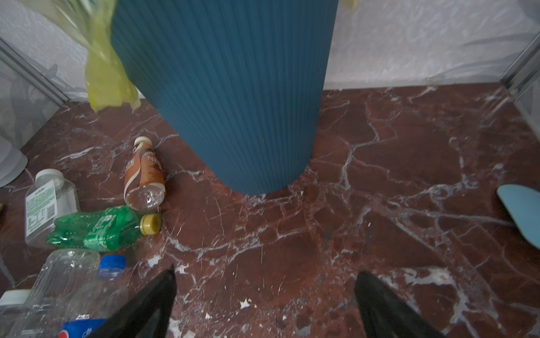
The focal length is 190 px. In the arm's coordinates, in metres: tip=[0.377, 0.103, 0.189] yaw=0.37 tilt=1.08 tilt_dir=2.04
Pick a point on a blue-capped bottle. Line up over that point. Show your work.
Blue-capped bottle: at (102, 296)
Going straight down, the gripper lands at: (288, 298)
Error right in the picture ≈ -0.230 m
Error up in the picture ≈ 0.004 m
Picture right, in the arm's axes = (cos(yaw), sin(yaw)) = (cos(0.37), sin(0.37)) = (0.932, 0.362)
Picture up, in the arm's axes = (-sin(yaw), cos(yaw)) = (-0.362, 0.932)
Move = error right · picture right + error up · picture up = -0.230 · (0.932, 0.362) + 0.004 · (-0.362, 0.932) = (-0.216, -0.080) m
Target = tip + move = (0.377, 0.103) + (-0.216, -0.080) = (0.161, 0.023) m
Distance to move = √((-0.216)² + (-0.080)²) = 0.230 m
Lined up already (within 0.02 m)? 0.230 ≥ 0.02, so no
